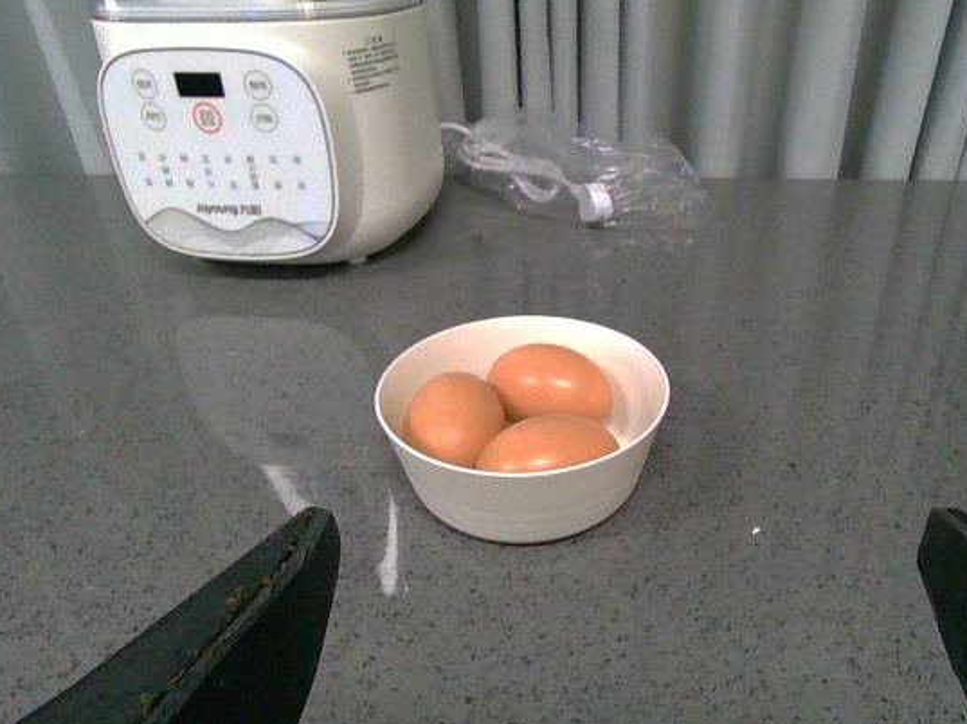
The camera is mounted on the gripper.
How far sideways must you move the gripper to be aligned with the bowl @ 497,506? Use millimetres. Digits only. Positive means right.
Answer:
-30
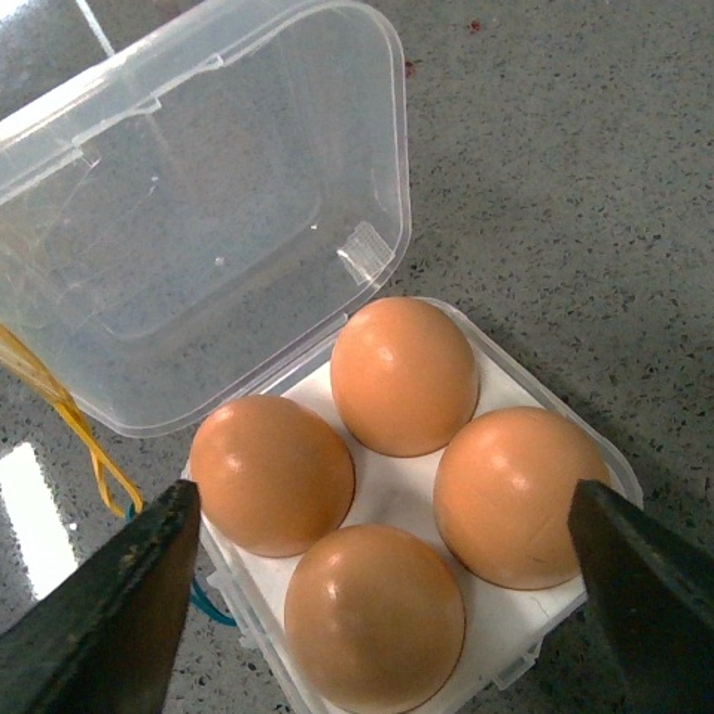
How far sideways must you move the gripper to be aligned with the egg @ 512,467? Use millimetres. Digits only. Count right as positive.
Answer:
+32
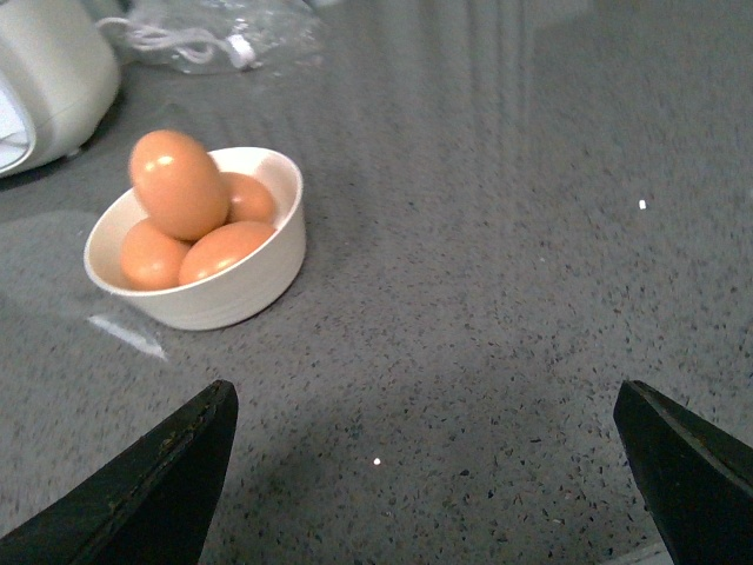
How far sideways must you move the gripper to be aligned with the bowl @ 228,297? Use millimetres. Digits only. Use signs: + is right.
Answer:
-80
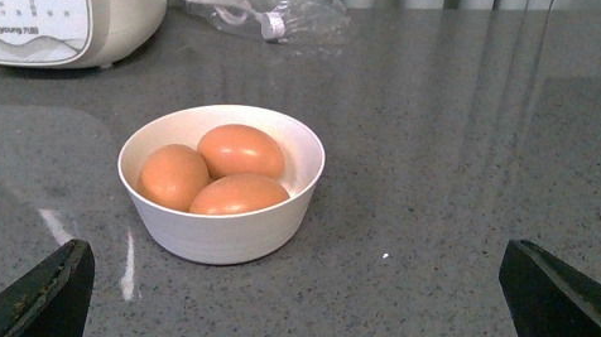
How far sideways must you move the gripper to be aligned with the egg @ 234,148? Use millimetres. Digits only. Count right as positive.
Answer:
-17
